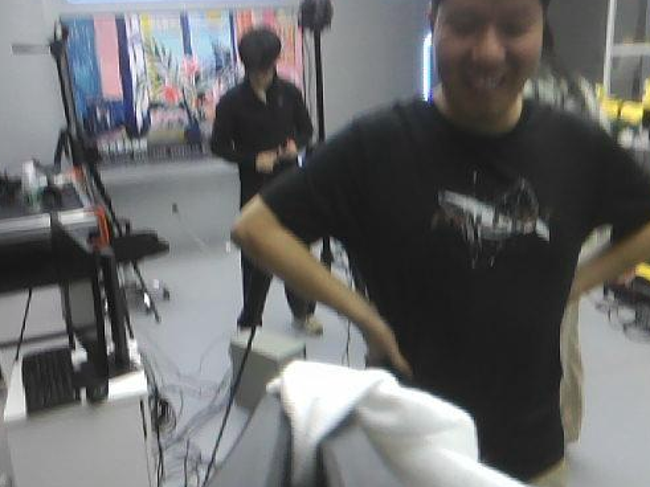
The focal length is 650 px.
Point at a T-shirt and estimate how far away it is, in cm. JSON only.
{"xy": [462, 226], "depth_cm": 97.2}
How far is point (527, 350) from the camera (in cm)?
103.9
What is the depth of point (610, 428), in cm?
281.2
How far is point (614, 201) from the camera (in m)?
1.02
